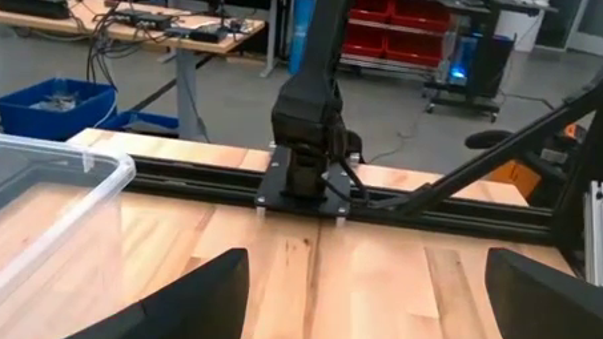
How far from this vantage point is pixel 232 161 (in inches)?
27.38

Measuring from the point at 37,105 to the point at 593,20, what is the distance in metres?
5.123

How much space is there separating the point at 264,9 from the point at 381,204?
368.0cm

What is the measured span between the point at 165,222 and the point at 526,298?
20.22 inches

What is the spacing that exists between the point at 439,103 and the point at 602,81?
348.3 cm

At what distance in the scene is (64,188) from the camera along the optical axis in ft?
1.297

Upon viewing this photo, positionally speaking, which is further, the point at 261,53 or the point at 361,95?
the point at 261,53

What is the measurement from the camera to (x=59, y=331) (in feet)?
1.042

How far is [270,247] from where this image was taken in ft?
1.707

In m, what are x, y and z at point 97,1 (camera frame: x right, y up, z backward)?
(-1.005, 0.830, -2.258)

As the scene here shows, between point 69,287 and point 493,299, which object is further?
point 69,287

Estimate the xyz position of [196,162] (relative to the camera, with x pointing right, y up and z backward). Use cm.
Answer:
(-16.1, 0.9, -68.4)

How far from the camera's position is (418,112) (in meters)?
3.583

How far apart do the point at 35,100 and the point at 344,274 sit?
286.1 cm

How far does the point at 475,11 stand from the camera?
3354 millimetres

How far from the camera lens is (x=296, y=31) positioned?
4.122 m

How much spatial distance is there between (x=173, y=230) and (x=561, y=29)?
511.4cm

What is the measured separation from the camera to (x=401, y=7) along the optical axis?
12.511ft

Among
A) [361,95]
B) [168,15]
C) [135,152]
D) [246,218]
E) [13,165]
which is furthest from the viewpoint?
[361,95]

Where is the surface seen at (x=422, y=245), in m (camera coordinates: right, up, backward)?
(0.158, -0.099, -0.548)

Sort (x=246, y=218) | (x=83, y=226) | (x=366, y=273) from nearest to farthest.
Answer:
1. (x=83, y=226)
2. (x=366, y=273)
3. (x=246, y=218)

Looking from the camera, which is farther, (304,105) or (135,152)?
(135,152)

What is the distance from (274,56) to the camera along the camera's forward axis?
4.392 metres
